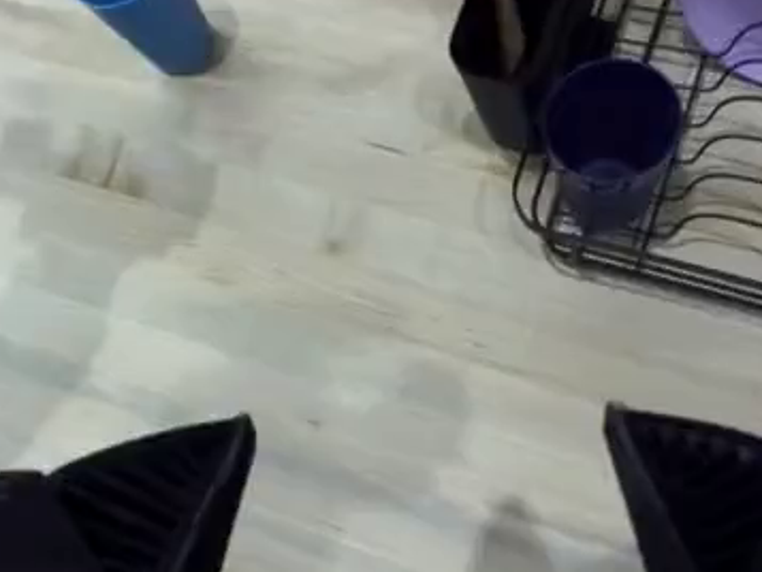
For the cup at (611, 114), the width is 7.8 cm.
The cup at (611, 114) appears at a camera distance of 48.1 cm.
